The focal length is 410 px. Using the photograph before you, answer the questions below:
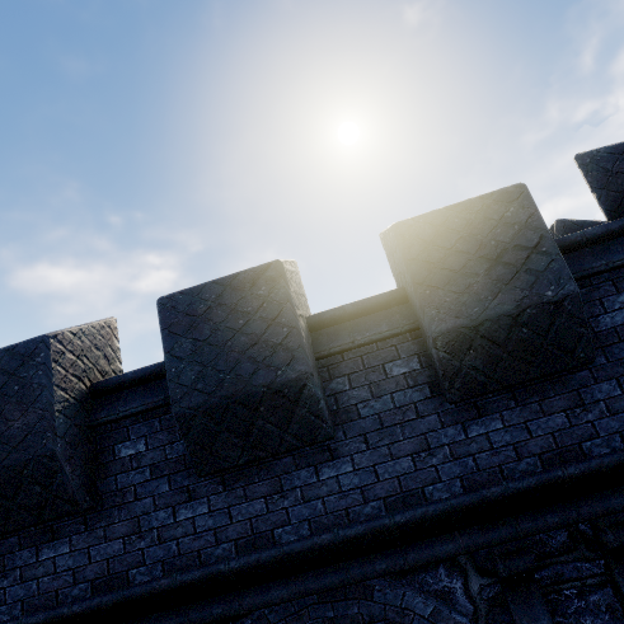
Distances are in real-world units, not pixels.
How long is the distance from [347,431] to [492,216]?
2511 mm

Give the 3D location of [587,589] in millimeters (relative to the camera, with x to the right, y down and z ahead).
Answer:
(2592, 2600, 3704)

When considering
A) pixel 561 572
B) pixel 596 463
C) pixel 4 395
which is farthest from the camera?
pixel 4 395

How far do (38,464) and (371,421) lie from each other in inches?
127

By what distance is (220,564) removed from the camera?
3883 millimetres

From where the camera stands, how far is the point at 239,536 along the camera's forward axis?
3968 mm

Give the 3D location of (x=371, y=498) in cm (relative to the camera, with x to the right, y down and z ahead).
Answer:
(57, 177, 383)

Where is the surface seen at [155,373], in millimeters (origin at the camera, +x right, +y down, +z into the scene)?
(-1715, 677, 4594)

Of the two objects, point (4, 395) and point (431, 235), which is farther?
point (4, 395)

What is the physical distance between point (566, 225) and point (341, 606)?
20.3 ft

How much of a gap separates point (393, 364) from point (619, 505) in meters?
2.32

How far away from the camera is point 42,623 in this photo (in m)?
4.07

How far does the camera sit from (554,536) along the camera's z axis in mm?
3859

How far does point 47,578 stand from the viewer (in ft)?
13.8

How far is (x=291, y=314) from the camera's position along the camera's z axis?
390 cm

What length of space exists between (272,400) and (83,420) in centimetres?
220

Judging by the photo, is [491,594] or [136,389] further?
[136,389]

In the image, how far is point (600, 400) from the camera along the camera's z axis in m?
3.66

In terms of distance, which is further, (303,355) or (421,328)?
(421,328)

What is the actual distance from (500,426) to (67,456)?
4.19 metres

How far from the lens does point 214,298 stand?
4.09 m

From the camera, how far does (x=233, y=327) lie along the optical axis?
3974 mm

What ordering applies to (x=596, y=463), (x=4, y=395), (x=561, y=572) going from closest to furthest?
(x=596, y=463) → (x=561, y=572) → (x=4, y=395)
